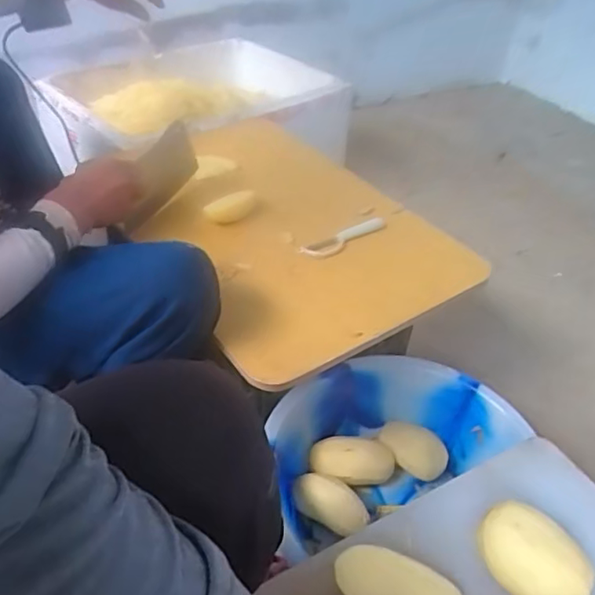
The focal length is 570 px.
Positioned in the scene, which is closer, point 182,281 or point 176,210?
point 182,281

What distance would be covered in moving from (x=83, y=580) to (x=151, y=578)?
1.24 inches

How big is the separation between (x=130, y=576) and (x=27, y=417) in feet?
0.28

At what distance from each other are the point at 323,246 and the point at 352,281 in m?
0.07

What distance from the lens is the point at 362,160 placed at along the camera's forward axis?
1.58 meters

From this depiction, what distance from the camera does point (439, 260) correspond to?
779 mm

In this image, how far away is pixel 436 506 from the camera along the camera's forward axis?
1.711ft

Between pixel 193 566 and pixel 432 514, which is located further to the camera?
pixel 432 514

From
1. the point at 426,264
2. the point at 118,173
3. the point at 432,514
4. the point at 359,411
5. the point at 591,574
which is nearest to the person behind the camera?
the point at 591,574

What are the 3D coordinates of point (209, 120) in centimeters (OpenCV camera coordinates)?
(-17.3, -35.1, 112.2)

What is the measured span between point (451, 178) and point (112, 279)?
1278 mm

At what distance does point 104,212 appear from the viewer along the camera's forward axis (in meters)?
0.69

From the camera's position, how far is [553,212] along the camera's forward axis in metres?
1.44

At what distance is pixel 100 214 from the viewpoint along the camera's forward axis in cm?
69.4

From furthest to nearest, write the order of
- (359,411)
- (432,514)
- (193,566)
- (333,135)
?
(333,135), (359,411), (432,514), (193,566)

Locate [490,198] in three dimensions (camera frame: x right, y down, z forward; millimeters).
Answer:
(519, -266, 1518)

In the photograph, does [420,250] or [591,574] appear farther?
[420,250]

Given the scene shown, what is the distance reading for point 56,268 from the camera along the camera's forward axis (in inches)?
23.81

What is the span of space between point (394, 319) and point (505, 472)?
0.24 m

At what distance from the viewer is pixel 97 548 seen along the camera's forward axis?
0.25 metres

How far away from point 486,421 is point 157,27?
1.21 meters

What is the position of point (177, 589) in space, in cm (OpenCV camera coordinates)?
(-5.7, 13.8, 26.6)

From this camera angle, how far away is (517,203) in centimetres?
150.3
